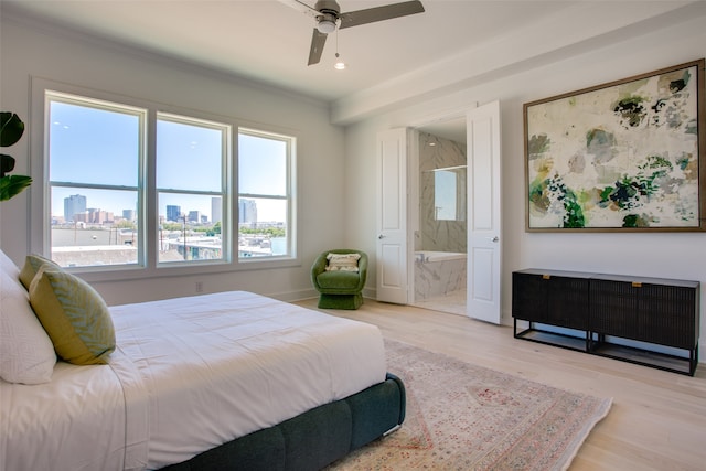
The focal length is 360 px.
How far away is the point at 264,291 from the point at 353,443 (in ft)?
12.0

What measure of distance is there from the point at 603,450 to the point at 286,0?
9.85 ft

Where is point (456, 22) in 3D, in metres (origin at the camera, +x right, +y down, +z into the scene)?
(0.98, -2.01, 3.39)

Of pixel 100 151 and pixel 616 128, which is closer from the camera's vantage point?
pixel 616 128

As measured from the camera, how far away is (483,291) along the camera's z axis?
13.5 ft

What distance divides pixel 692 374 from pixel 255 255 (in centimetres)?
465

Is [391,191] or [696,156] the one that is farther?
[391,191]

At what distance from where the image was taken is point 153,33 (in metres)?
3.62

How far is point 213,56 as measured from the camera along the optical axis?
4109mm

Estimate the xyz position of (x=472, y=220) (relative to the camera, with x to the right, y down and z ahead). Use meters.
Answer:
(1.43, -0.18, 4.28)

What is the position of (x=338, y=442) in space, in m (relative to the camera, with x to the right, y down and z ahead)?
(-0.06, 0.90, 1.56)

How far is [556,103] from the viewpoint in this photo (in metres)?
3.63

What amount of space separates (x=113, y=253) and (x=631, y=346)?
5278 millimetres

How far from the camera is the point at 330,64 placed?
4.30 m

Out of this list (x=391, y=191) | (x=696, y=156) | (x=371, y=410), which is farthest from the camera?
(x=391, y=191)

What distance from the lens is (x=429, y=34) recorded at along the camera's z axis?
3.61 meters

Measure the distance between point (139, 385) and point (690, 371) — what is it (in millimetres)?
3540

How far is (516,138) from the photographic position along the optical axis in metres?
3.98

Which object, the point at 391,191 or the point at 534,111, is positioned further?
the point at 391,191

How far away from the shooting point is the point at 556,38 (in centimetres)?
331

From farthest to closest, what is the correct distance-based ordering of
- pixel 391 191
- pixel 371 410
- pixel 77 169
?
pixel 391 191
pixel 77 169
pixel 371 410

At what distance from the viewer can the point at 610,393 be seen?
7.72 ft

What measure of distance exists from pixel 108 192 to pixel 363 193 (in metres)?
3.38
